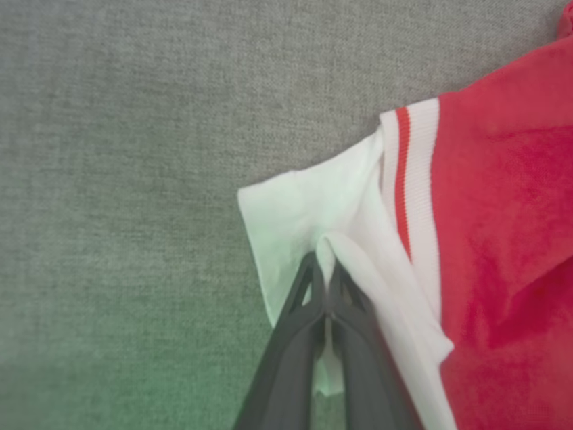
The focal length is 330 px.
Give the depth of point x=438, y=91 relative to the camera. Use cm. 10.6cm, roughly.
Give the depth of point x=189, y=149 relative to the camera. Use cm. 9.8cm, roughly.
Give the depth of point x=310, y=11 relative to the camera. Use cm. 10.3cm, roughly.
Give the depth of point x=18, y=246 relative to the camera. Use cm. 9.3cm, roughly.
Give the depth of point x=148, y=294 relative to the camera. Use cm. 9.8cm, roughly.
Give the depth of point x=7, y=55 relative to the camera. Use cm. 9.2cm, roughly.
